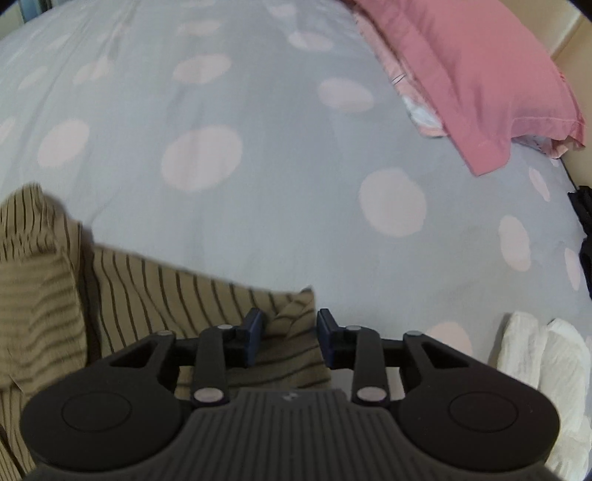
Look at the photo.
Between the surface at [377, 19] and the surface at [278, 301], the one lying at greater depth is the surface at [377, 19].
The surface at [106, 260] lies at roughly 0.150 metres from the camera.
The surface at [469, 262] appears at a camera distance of 0.214 metres.
